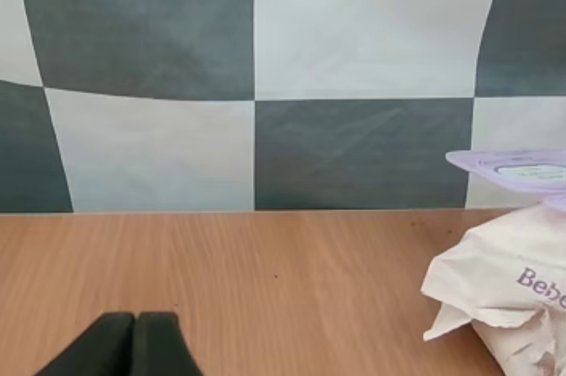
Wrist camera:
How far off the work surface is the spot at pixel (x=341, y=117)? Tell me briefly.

Its height is 6.8 cm.

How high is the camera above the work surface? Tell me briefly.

It's 22.9 cm up.

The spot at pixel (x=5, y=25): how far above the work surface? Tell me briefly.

It's 13.2 cm up.

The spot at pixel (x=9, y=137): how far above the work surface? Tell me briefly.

Its height is 4.7 cm.

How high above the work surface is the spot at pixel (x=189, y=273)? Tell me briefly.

It's 0.0 cm up.

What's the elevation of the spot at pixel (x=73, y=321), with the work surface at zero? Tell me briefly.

It's 0.0 cm up.

